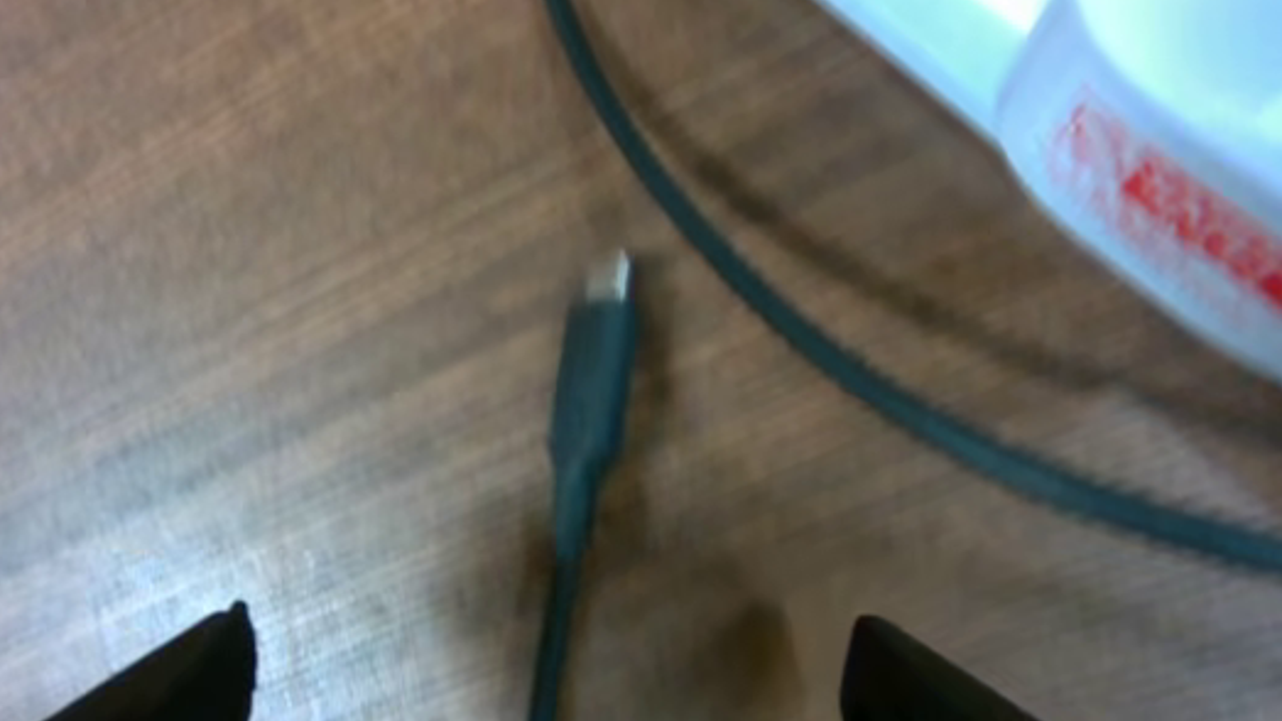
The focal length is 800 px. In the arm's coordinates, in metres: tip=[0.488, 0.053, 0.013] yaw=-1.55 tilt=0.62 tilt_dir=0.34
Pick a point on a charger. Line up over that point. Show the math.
Charger: at (589, 400)
Going straight down, the gripper lands at: (581, 622)
Error right in the image ≈ 0.003 m
Error up in the image ≈ 0.032 m
Image right, in the arm's axes = (cos(yaw), sin(yaw)) = (cos(-1.55), sin(-1.55)) = (0.021, -1.000)
Image up, in the arm's axes = (-sin(yaw), cos(yaw)) = (1.000, 0.021)
Move = error right × image right + error up × image up = 0.003 × (0.021, -1.000) + 0.032 × (1.000, 0.021) = (0.032, -0.002) m
Target = tip + move = (0.488, 0.053) + (0.032, -0.002) = (0.520, 0.051) m
Length of the move = √(0.032² + (-0.002)²) = 0.032 m
Lined up to begin with (within 0.02 m)? 0.032 ≥ 0.02, so no
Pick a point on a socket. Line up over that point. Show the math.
Socket: at (1170, 167)
Going straight down, the gripper lands at: (581, 622)
Error right in the image ≈ 0.058 m
Error up in the image ≈ 0.046 m
Image right, in the arm's axes = (cos(yaw), sin(yaw)) = (cos(-1.55), sin(-1.55)) = (0.021, -1.000)
Image up, in the arm's axes = (-sin(yaw), cos(yaw)) = (1.000, 0.021)
Move = error right × image right + error up × image up = 0.058 × (0.021, -1.000) + 0.046 × (1.000, 0.021) = (0.047, -0.057) m
Target = tip + move = (0.488, 0.053) + (0.047, -0.057) = (0.535, -0.004) m
Length of the move = √(0.047² + (-0.057)²) = 0.074 m
Lined up to begin with (within 0.02 m)? 0.074 ≥ 0.02, so no
